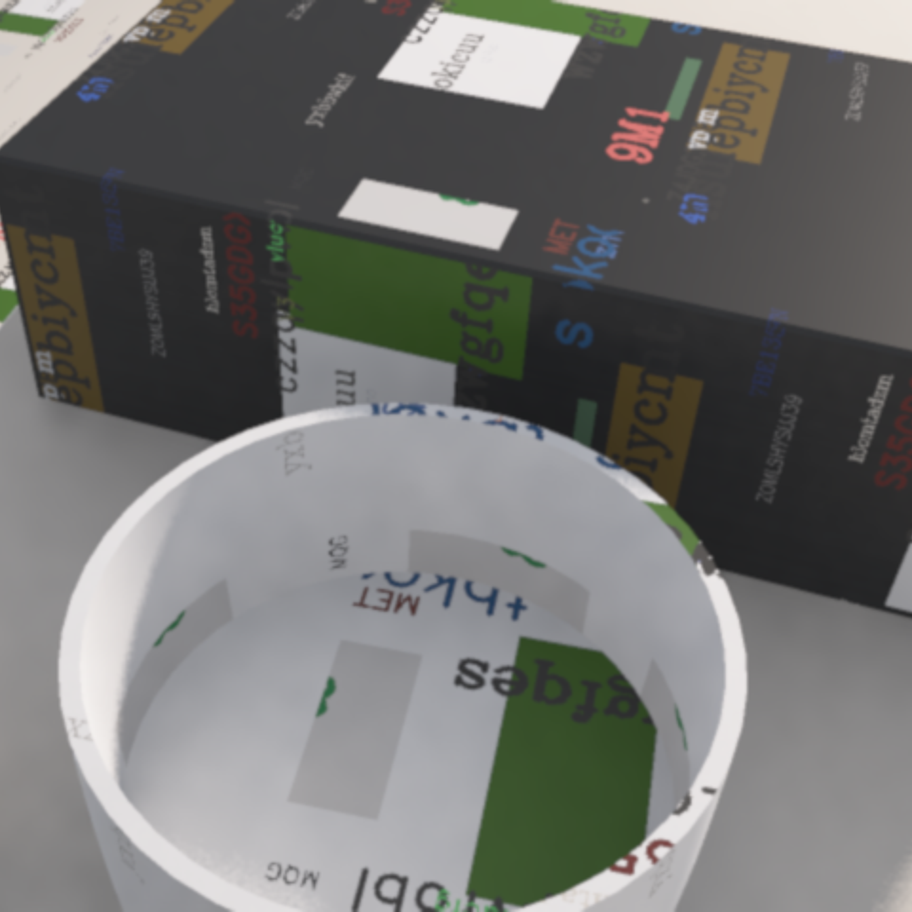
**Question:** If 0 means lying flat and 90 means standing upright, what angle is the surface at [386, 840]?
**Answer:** Around 0 degrees

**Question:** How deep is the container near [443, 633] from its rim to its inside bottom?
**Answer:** Around 34 millimetres

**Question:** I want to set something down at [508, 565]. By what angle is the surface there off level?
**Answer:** Around 88 degrees

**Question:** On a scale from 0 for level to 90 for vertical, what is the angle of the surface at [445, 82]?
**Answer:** Around 0 degrees

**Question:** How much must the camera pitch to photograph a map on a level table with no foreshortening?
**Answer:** Around 47 degrees

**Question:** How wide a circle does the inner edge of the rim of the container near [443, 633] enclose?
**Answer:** Around 81 millimetres

